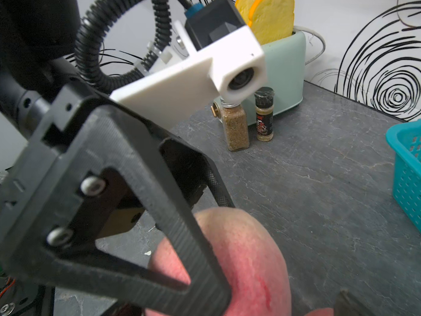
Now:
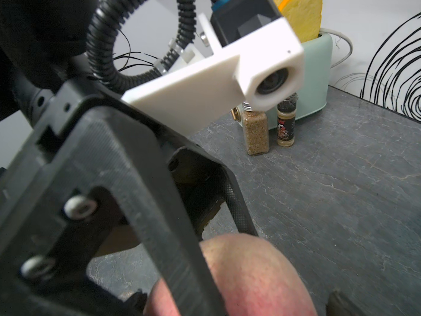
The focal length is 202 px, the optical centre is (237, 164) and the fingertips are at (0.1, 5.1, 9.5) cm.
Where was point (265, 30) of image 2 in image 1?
[232, 36]
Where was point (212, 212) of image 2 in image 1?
[196, 196]
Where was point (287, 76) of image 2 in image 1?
[253, 74]
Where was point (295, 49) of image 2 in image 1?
[257, 52]
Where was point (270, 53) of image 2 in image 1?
[237, 56]
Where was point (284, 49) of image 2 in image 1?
[248, 53]
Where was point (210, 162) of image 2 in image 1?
[192, 151]
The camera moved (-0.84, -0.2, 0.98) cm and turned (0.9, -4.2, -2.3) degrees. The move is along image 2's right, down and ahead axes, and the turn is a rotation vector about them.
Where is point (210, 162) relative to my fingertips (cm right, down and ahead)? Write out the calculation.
In image 1: (192, 151)
Lens distortion: small
With the camera's turn undone = (192, 151) rotated by (-0.9, 4.2, 2.3) degrees = (208, 153)
Parallax in y = 153 - 162 = -9 px, too small to triangulate
Estimated depth ≈ 13.1 cm
Right of the camera = (x - centre x) * depth / focal length = (210 - 237) * 13.1 / 202 = -1.8 cm
Down from the camera = (y - centre y) * depth / focal length = (162 - 164) * 13.1 / 202 = -0.1 cm
Offset = (right, down, depth) - fingertips = (-1.8, -0.1, 13.1) - (0.1, 5.1, 9.5) = (-1.9, -5.2, 3.6) cm
Between the fingers? no
